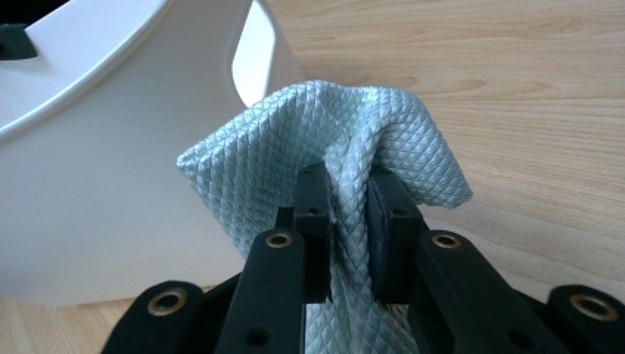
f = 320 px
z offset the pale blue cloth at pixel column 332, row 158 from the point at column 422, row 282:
3 centimetres.
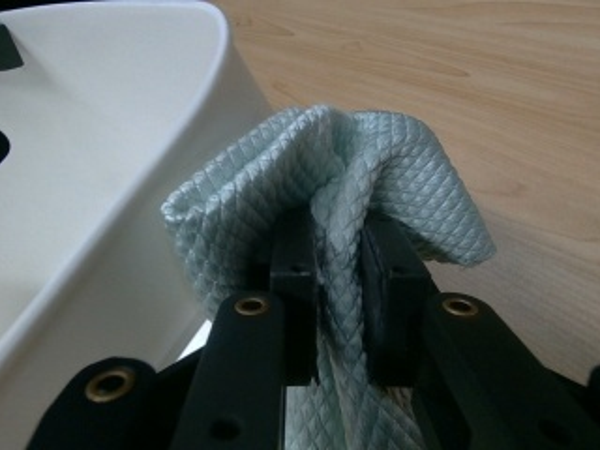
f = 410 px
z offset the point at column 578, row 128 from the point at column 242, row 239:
11 centimetres.
